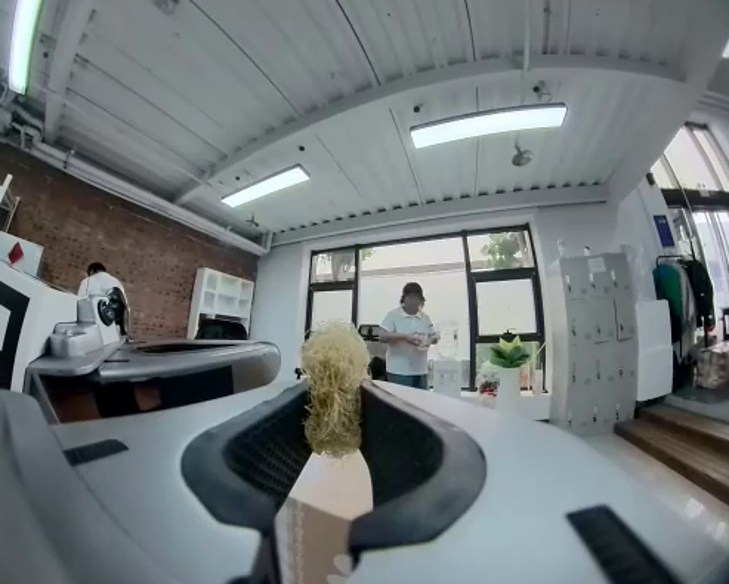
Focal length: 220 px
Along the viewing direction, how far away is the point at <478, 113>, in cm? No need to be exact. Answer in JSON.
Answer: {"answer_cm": 120}
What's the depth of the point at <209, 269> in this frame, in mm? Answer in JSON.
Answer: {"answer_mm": 2838}
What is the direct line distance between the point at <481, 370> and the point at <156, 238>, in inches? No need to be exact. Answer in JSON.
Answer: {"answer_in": 185}
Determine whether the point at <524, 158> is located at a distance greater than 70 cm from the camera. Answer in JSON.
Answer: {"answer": true}
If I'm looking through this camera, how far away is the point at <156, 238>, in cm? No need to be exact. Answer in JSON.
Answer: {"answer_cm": 227}
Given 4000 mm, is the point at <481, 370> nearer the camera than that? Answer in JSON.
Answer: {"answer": true}
